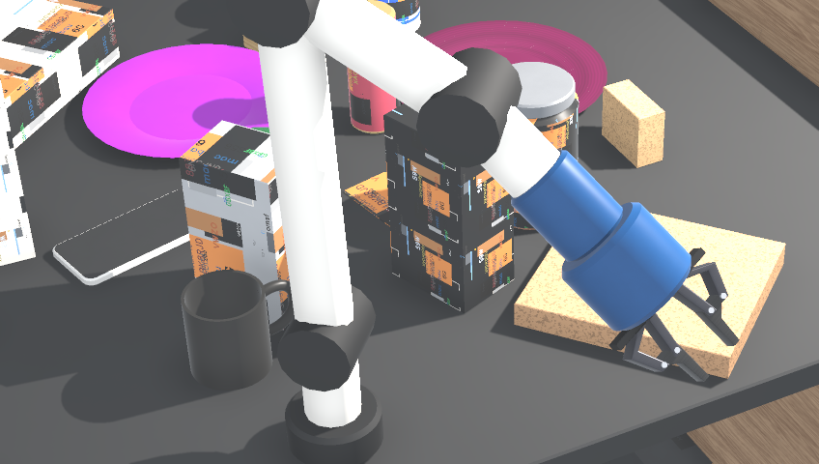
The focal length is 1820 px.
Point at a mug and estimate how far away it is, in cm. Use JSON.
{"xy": [231, 340], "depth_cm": 155.7}
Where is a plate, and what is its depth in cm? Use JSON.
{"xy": [176, 98], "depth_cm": 197.8}
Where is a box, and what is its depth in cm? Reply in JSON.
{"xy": [444, 219], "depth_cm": 161.8}
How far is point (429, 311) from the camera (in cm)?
166.7
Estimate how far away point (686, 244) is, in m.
1.693
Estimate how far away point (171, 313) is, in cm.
168.0
